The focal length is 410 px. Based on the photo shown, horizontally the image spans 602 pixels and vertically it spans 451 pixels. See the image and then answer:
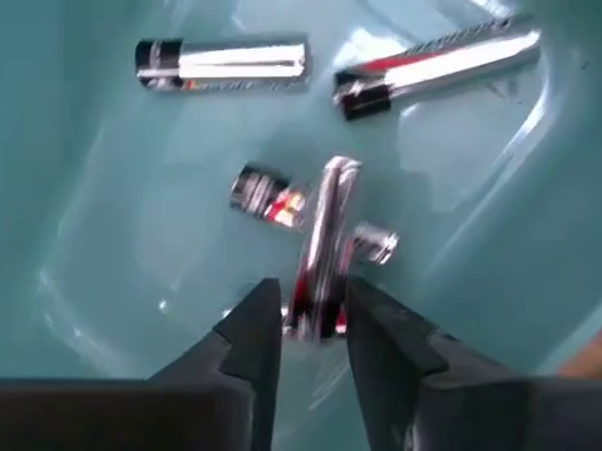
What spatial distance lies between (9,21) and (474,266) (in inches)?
5.16

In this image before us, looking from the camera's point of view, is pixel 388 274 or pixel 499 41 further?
pixel 388 274

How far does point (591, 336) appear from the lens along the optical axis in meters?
0.08

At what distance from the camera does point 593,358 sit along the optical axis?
133mm

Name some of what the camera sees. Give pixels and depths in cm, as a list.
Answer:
- silvery battery [322, 244]: 10.9 cm

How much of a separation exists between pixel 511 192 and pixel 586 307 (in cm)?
4.4

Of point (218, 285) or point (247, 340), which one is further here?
point (218, 285)

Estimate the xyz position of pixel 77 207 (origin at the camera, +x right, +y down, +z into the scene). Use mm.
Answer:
(-80, -6, 141)

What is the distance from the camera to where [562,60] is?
0.11m

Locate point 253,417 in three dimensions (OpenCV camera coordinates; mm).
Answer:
(-8, 31, 65)

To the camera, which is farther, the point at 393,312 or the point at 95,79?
the point at 95,79

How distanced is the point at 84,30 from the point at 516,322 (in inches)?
5.19

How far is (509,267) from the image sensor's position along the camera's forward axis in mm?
109

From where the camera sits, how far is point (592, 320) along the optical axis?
0.08m

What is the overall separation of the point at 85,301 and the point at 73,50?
9.1cm

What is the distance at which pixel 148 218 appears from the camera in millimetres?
141

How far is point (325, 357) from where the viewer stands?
142 mm

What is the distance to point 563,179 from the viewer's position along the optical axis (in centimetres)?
10.9
